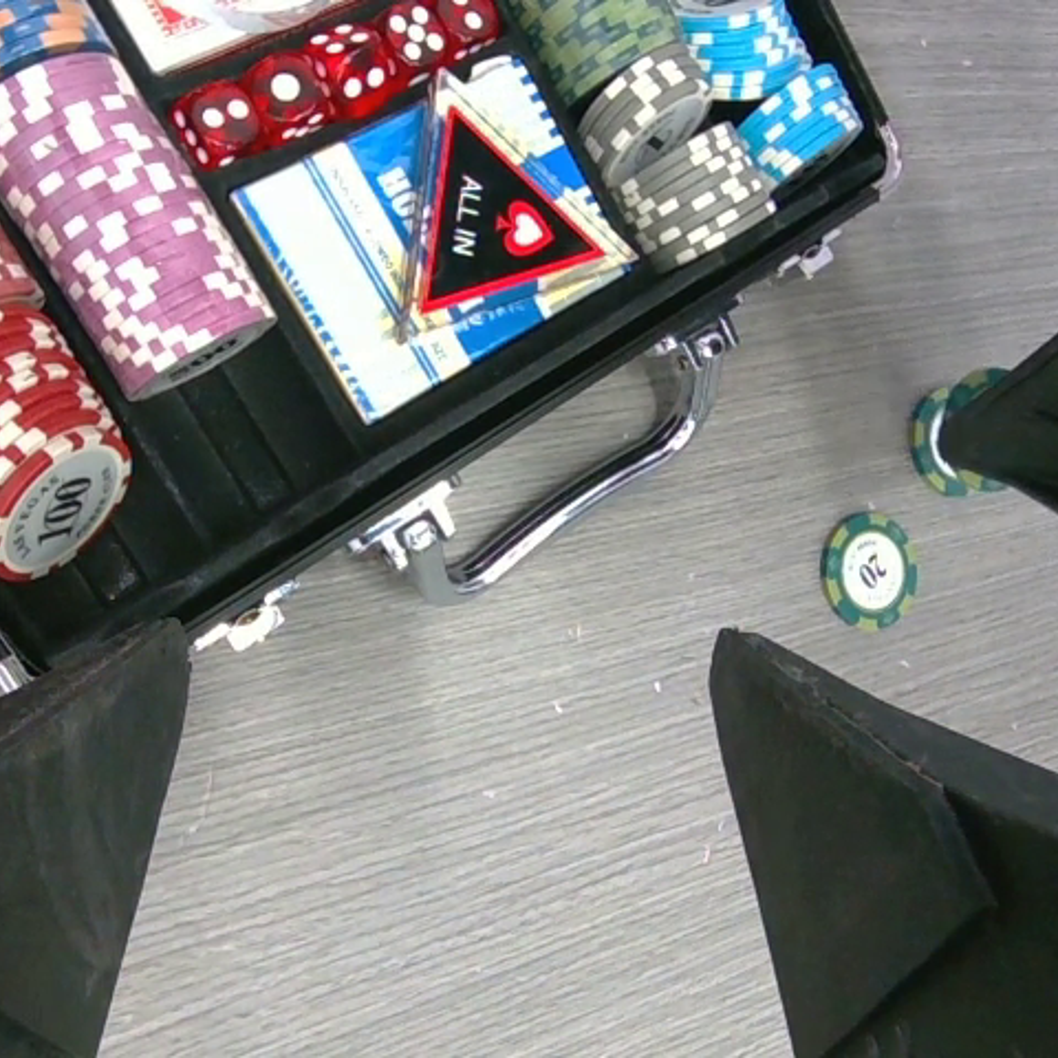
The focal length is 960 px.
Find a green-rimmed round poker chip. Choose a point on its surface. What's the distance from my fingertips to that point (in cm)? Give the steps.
Where the fingertips would meet: at (442, 648), depth ≈ 14.9 cm
Green-rimmed round poker chip: at (869, 563), depth ≈ 32.5 cm
Forward = object depth - fingertip depth = 32.5 - 14.9 = 17.6 cm
Right of the fingertips ≈ 14.3 cm
Down from the fingertips ≈ -0.7 cm
Straight-line distance = sqrt(forward^2 + right^2 + down^2) = sqrt(17.6^2 + 14.3^2 + (-0.7)^2) = 22.7 cm
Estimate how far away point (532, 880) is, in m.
0.28
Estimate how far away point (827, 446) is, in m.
0.32
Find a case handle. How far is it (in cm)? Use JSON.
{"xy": [406, 538], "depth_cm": 23.7}
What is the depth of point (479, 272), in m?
0.24
